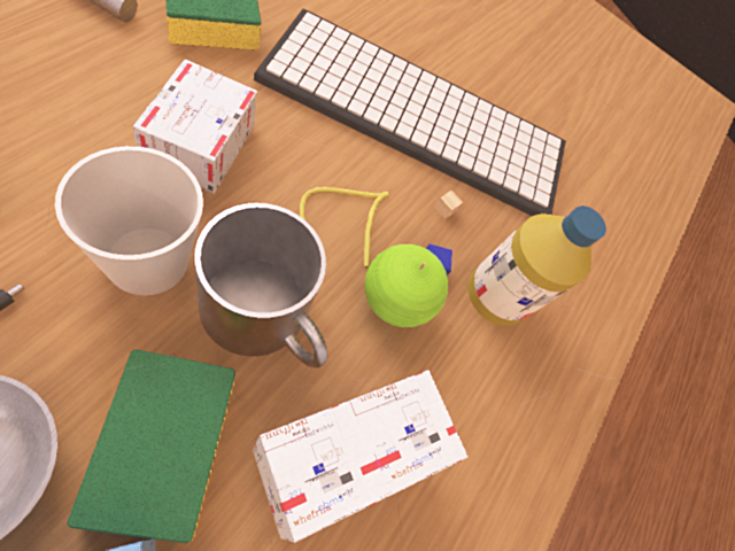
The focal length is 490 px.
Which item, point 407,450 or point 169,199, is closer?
point 407,450

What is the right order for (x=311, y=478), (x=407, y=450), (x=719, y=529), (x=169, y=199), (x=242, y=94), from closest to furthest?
(x=311, y=478) → (x=407, y=450) → (x=169, y=199) → (x=242, y=94) → (x=719, y=529)

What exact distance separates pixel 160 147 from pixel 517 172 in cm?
37.2

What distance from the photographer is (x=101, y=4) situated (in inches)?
19.68

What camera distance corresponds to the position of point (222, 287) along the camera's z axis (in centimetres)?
41.5

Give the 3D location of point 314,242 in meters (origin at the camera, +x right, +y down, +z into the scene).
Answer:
(-0.040, -0.024, 0.365)

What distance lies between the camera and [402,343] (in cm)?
44.3

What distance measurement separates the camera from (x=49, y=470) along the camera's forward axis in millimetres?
308

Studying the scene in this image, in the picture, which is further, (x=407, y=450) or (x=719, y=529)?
(x=719, y=529)

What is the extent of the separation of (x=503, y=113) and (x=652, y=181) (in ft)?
0.74

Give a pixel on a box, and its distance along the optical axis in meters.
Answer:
[355,455], 0.319 meters

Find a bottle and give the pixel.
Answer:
(535,265)

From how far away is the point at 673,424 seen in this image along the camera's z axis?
4.640 ft

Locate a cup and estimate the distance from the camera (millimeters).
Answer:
(132,216), 403 millimeters

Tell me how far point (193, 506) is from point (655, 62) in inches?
34.33

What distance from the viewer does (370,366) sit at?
16.74 inches

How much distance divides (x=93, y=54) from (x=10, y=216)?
0.639 feet

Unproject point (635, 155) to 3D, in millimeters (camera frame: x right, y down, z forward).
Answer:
(358, -160, 656)

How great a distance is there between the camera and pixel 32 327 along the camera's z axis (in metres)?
0.37

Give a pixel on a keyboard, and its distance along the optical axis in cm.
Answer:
(415,113), 55.2 cm

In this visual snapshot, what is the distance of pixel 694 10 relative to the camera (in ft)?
6.91
